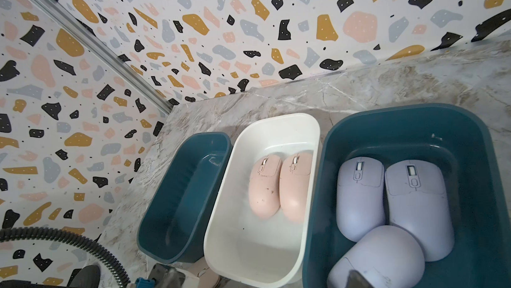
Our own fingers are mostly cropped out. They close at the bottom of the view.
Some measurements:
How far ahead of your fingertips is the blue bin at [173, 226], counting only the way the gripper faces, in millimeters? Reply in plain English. Looking down the gripper's axis, the fingertips are behind the blue bin at [173, 226] by 291 mm.
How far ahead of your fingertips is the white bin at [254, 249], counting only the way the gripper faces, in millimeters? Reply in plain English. Looking down the gripper's axis, the fingertips are behind the white bin at [254, 249] by 185 mm.
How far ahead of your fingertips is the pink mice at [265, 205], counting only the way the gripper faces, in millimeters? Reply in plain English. Looking down the gripper's axis, the fingertips are behind the pink mice at [265, 205] by 216 mm.
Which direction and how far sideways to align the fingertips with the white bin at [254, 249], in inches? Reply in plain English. The TCP must translate sideways to align with the white bin at [254, 249], by 0.7 in to the left.
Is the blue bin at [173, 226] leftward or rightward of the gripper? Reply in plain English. Relative to the gripper, the blue bin at [173, 226] is on the left.
